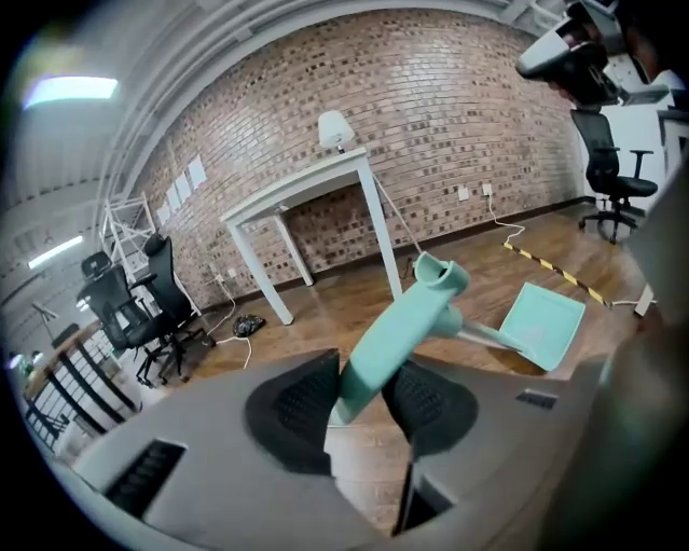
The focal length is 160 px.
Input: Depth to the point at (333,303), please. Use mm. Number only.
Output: 1050
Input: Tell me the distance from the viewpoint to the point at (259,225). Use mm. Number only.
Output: 1309
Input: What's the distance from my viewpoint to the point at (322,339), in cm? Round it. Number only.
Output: 78
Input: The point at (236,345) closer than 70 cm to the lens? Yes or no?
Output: No
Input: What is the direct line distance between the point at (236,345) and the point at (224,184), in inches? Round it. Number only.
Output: 52
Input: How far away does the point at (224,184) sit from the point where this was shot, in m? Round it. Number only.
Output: 1.16
